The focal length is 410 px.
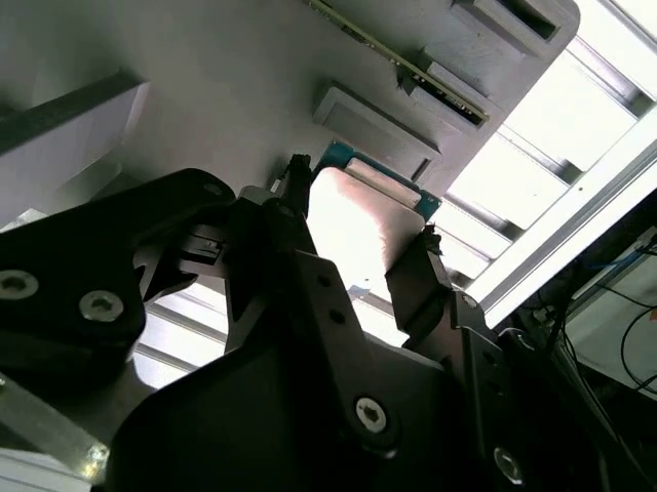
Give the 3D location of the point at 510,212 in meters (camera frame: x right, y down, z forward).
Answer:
(0.097, -0.017, 0.214)

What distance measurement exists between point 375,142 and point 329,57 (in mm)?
40

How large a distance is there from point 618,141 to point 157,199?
206mm

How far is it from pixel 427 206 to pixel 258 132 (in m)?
0.089

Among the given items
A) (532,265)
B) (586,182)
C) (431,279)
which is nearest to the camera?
(431,279)

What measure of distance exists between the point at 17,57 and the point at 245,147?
0.334 feet

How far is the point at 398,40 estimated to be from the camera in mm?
164

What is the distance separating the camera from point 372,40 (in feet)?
0.485

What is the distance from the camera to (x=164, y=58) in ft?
0.559

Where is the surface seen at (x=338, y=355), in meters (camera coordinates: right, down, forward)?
(0.002, 0.019, 0.070)

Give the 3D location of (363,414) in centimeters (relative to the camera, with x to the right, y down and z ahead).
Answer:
(0.6, 2.6, 6.2)

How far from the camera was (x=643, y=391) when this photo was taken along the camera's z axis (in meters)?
1.354

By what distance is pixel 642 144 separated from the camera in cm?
19.1

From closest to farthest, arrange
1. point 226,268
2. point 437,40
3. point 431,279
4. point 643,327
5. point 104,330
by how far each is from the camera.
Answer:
point 104,330 → point 226,268 → point 431,279 → point 437,40 → point 643,327

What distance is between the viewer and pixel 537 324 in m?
1.311

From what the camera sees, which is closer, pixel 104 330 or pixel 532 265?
pixel 104 330

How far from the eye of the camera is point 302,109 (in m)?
0.180

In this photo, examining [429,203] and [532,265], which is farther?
[532,265]

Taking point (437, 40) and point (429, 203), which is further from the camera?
point (437, 40)

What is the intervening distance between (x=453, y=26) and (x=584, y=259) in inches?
44.17

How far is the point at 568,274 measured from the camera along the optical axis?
1.141 m

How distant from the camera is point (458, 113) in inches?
6.17
